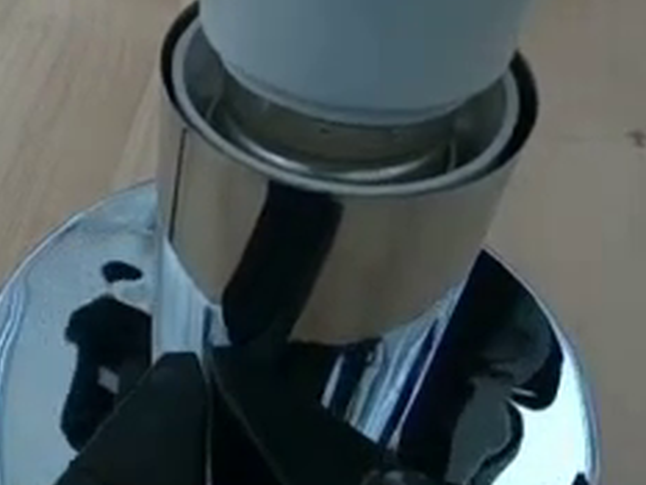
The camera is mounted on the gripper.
Prompt: Looking at this photo, what's the depth of point 630,369, in cm? A rough figure will do.
Response: 18

Prompt: How much distance separates the camera from point 228,153, in cm? A rough figure will do.
Response: 10

Prompt: What's the depth of point 145,34 in this frame, in cm? A rough figure will do.
Response: 23

Prompt: Work out how far point 1,20 is from the camera's viewpoint. Give it in cm. A rough figure will do.
Response: 23

